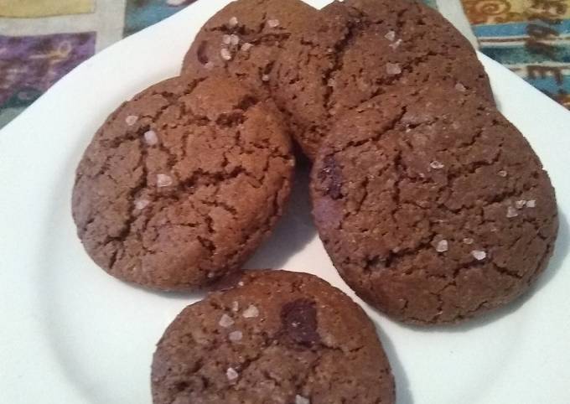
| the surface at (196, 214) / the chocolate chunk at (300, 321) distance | 0.04 m |
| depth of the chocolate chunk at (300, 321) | 0.25 m |
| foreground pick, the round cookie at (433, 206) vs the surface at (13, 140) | the round cookie at (433, 206) |
